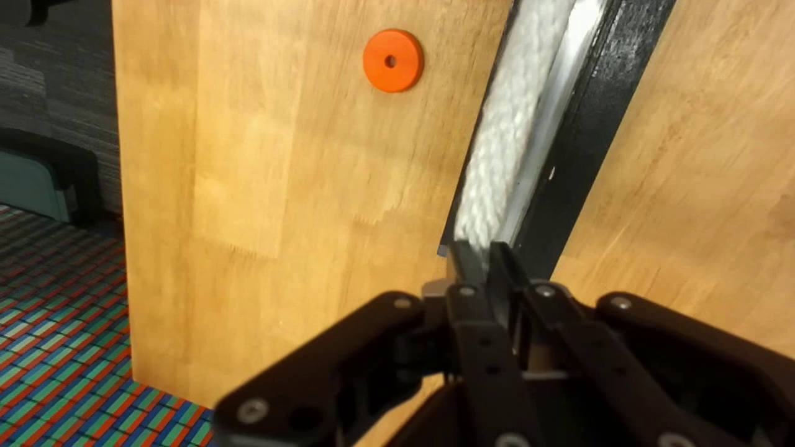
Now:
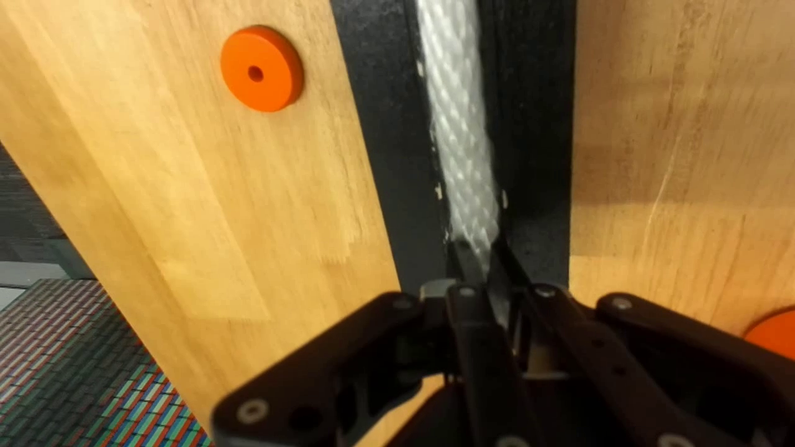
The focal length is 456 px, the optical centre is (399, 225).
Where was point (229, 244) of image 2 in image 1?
[278, 182]
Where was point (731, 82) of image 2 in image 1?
[679, 180]
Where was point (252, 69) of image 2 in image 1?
[389, 57]
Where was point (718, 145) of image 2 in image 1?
[660, 217]
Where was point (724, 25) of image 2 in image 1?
[685, 145]
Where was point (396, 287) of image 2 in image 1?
[404, 257]
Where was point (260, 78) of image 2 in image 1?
[392, 65]
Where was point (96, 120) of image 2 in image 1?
[224, 43]
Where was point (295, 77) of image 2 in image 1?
[416, 75]
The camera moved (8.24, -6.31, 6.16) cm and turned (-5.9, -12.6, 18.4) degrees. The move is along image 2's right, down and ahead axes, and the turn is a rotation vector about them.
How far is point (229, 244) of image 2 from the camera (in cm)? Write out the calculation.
In image 1: (278, 182)
Lens distortion: small
With the camera's turn undone = (278, 182) rotated by (5.9, 12.6, -18.4) degrees = (364, 161)
Disparity in x = 364 − 229 = 135 px
Pixels from centre = 364 − 399 = -35 px
Depth = (focal length × move right − pixels from centre × move ahead) ÷ disparity = (456 × 8.24 − (-35) × 6.16) ÷ 135 = (3757.44 − (-215.6)) ÷ 135 = 3973.04 ÷ 135 = 29.4 cm
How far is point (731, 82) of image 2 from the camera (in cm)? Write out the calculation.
In image 1: (679, 180)
Lens distortion: small
With the camera's turn undone = (679, 180) rotated by (5.9, 12.6, -18.4) degrees = (806, -4)
Disparity in y = -4 − 82 = -86 px
Pixels from centre = -4 − 225 = -229 px
Depth = (focal length × move down − pixels from centre × move ahead) ÷ disparity = (456 × (-6.31) − (-229) × 6.16) ÷ (-86) = (-2877.36 − (-1410.64)) ÷ (-86) = -1466.72 ÷ (-86) = 17.1 cm
